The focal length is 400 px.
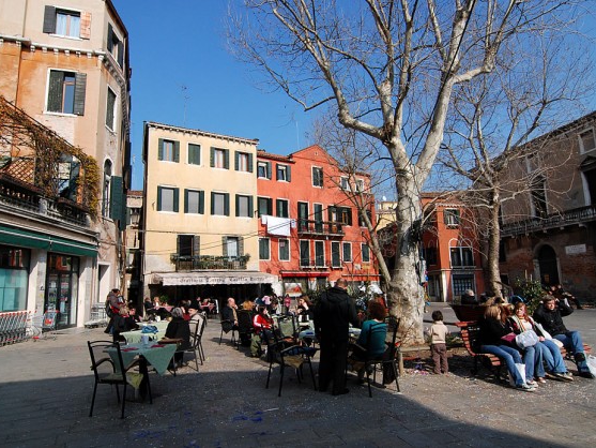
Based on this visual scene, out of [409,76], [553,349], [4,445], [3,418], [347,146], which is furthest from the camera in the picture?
[347,146]

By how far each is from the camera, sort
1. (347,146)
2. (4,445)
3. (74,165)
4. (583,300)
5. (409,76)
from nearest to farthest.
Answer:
(4,445), (409,76), (74,165), (347,146), (583,300)

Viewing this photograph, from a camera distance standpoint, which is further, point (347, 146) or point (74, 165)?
point (347, 146)

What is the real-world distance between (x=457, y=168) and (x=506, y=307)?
6500mm

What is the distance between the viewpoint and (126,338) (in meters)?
6.65

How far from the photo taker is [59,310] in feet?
46.4

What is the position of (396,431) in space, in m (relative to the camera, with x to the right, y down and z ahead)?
(0.98, 2.06, 3.97)

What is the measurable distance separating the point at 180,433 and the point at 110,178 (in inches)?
619

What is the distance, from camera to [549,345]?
616cm

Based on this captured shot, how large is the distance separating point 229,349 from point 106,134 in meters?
11.8

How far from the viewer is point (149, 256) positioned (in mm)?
22954

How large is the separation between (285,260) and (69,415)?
23521mm

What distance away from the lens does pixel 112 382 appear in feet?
15.6

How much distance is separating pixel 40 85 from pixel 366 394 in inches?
678

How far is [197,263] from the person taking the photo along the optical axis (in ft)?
78.5

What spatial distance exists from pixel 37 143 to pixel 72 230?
3163 millimetres

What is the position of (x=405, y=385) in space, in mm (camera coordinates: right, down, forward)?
(1555, 2346, 5821)

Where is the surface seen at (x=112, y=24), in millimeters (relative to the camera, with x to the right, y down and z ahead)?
(-8508, -9162, 18051)

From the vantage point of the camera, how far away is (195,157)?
83.2ft

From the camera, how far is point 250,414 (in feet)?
15.0

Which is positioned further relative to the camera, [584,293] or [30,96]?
[584,293]

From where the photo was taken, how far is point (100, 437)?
3899mm
